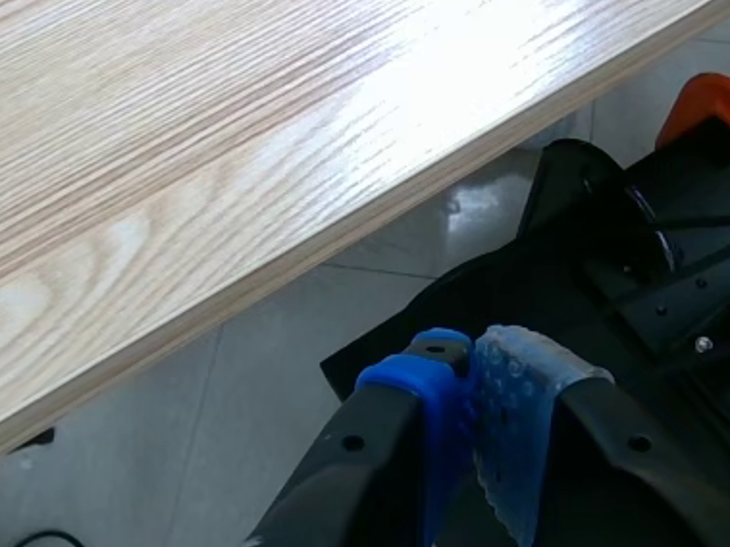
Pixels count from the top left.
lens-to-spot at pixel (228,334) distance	103.1 cm
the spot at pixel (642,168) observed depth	48.0 cm
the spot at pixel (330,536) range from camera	7.2 cm
